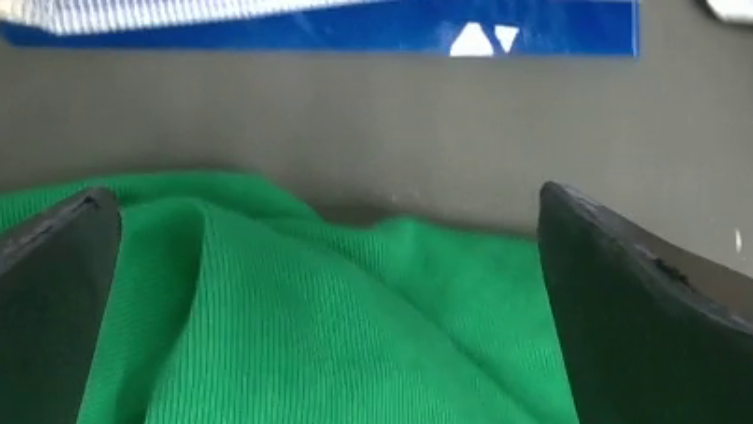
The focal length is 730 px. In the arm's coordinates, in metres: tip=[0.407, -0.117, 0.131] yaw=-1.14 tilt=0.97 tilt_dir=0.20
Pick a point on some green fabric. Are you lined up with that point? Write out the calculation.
Green fabric: at (312, 387)
Spot straight below the gripper: (228, 185)
Error right in the image ≈ 0.010 m
Error up in the image ≈ -0.051 m
Image right, in the arm's axes = (cos(yaw), sin(yaw)) = (cos(-1.14), sin(-1.14)) = (0.418, -0.909)
Image up, in the arm's axes = (-sin(yaw), cos(yaw)) = (0.909, 0.418)
Move = error right × image right + error up × image up = 0.010 × (0.418, -0.909) + (-0.051) × (0.909, 0.418) = (-0.042, -0.030) m
Target = tip + move = (0.407, -0.117) + (-0.042, -0.030) = (0.365, -0.147) m
Length of the move = √((-0.042)² + (-0.030)²) = 0.052 m
Lined up (within 0.02 m)? 0.052 ≥ 0.02, so no
